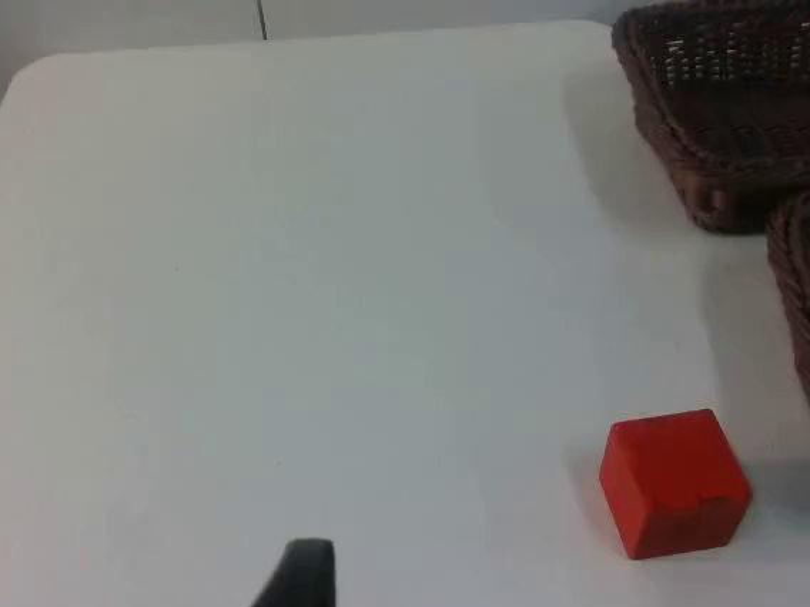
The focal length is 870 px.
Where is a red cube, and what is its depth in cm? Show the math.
Location: (675, 485)
Opposite edges: (607, 494), (742, 472)
Size in pixels = sqrt((742 - 607)^2 + (494 - 472)^2) = 137 px
Physical size: about 6.3 cm
Distance from the camera = focal length * physical size / size in pixels = 870 * 6.3 / 137 = 40.0 cm
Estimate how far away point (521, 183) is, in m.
0.60
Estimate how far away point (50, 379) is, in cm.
51.4
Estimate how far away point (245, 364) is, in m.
0.51
